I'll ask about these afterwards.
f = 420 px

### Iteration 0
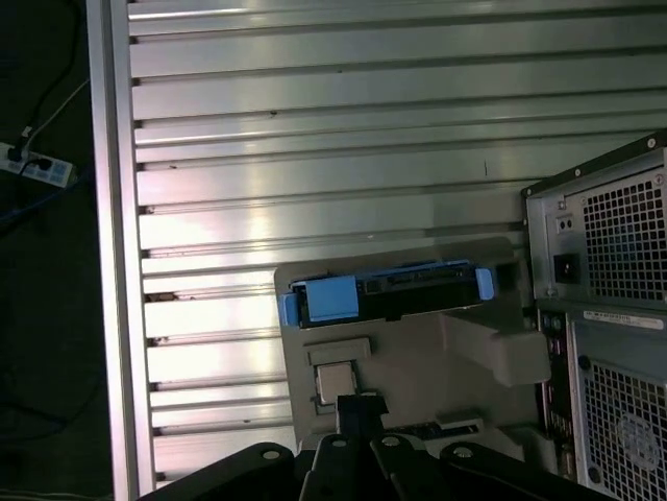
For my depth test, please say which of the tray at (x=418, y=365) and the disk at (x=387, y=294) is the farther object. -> The tray
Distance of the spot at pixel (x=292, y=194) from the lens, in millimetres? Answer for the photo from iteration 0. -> About 382 mm
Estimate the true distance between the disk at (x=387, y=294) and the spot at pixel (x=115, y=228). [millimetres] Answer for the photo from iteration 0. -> About 278 mm

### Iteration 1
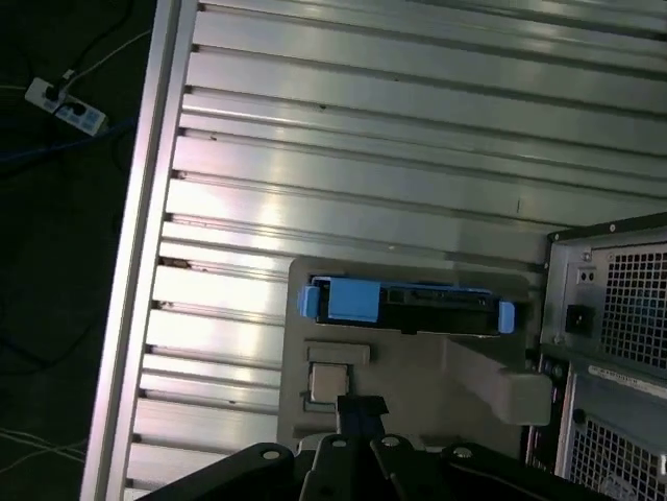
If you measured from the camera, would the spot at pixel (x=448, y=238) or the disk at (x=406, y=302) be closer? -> The disk at (x=406, y=302)
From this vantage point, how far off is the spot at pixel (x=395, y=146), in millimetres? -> About 386 mm
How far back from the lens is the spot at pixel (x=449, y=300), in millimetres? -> About 224 mm
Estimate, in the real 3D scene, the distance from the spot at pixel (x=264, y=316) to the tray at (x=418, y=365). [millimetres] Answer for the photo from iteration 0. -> About 145 mm
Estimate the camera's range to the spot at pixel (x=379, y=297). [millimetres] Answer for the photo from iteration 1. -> About 220 mm
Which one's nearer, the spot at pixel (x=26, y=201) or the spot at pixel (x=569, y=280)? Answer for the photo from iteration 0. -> The spot at pixel (x=569, y=280)
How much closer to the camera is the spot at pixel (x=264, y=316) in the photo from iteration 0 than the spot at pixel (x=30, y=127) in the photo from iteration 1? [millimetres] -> 814 mm
